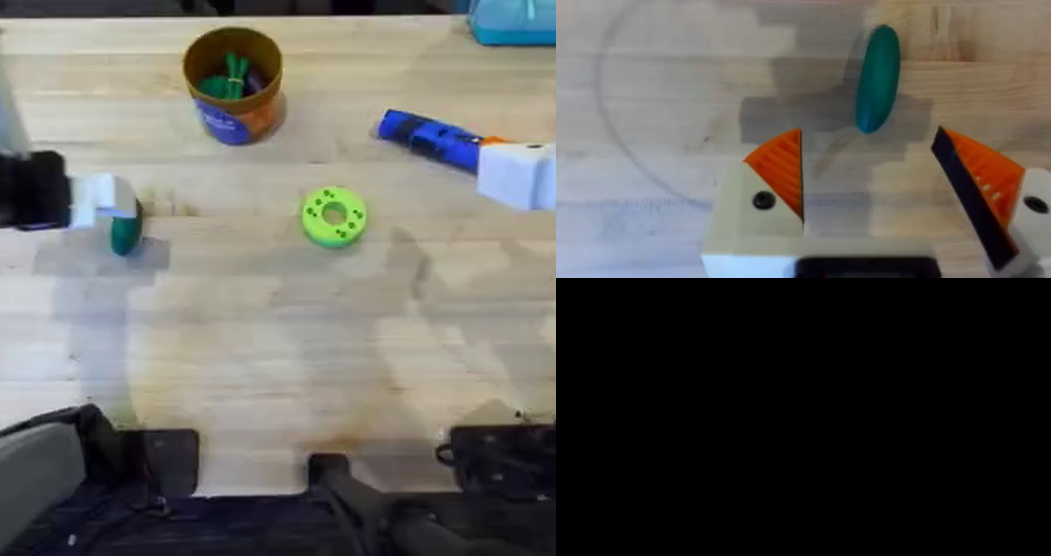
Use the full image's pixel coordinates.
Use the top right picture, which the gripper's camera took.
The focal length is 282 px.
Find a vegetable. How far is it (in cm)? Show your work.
Pixel: (878, 77)
Endpoints: (868, 133), (889, 26)
Size in the image = √((889 - 868)² + (133 - 26)²) = 109 px
Physical size ≈ 9.1 cm
Distance from the camera = focal length · physical size / size in the image = 282 · 9.1 / 109 = 23.5 cm
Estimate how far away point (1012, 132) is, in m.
0.287
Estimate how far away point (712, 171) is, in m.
0.273
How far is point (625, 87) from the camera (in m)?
0.247
